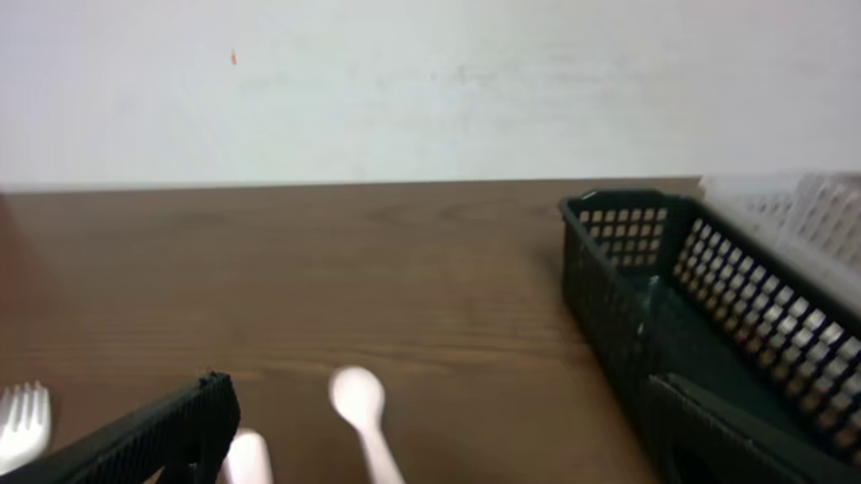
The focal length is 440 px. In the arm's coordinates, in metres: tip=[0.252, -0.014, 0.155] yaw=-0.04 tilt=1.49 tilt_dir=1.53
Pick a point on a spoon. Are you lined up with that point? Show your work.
Spoon: pixel (359, 406)
Going straight down, the gripper lands: below the picture
Gap right in the picture ≈ -0.043 m
Gap up in the picture ≈ 0.129 m
Picture right, in the arm's axes = (cos(yaw), sin(yaw)) = (cos(-0.04), sin(-0.04)) = (0.999, -0.040)
Picture up, in the arm's axes = (-sin(yaw), cos(yaw)) = (0.040, 0.999)
Move = gap right × picture right + gap up × picture up = -0.043 × (0.999, -0.040) + 0.129 × (0.040, 0.999) = (-0.038, 0.131) m
Goal = tip + move = (0.252, -0.014) + (-0.038, 0.131) = (0.214, 0.117) m
Distance to move = √((-0.038)² + 0.131²) = 0.136 m
Lined up (within 0.02 m)? 0.136 ≥ 0.02, so no
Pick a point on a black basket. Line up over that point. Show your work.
Black basket: pixel (674, 309)
Going straight down, the gripper lands: below the picture
Gap right in the picture ≈ 0.214 m
Gap up in the picture ≈ 0.230 m
Picture right, in the arm's axes = (cos(yaw), sin(yaw)) = (cos(-0.04), sin(-0.04)) = (0.999, -0.040)
Picture up, in the arm's axes = (-sin(yaw), cos(yaw)) = (0.040, 0.999)
Move = gap right × picture right + gap up × picture up = 0.214 × (0.999, -0.040) + 0.230 × (0.040, 0.999) = (0.223, 0.221) m
Goal = tip + move = (0.252, -0.014) + (0.223, 0.221) = (0.475, 0.207) m
Distance to move = √(0.223² + 0.221²) = 0.314 m
Lined up before the move (within 0.02 m)? 0.314 ≥ 0.02, so no
